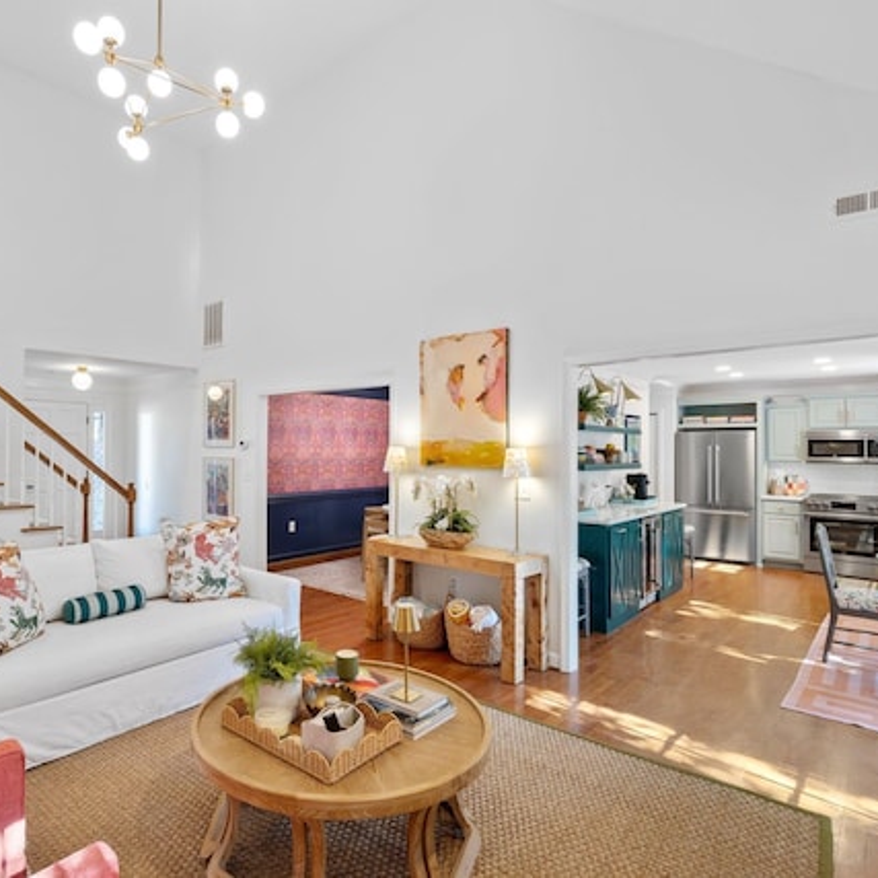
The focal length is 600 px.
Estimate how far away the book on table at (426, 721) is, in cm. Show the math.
Opposite edges: (403, 732), (456, 709)
Physical span ≈ 20.8 cm
Span in the image = √((456 − 403)² + (732 − 709)²) = 58 px
Distance from the camera = focal length × physical span / span in the image = 600 × 20.8 / 58 = 215.2 cm
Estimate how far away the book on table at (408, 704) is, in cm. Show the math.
Opposite edges: (370, 690), (442, 710)
Physical span ≈ 28.5 cm
Span in the image = √((442 − 370)² + (710 − 690)²) = 75 px
Distance from the camera = focal length × physical span / span in the image = 600 × 28.5 / 75 = 228.0 cm
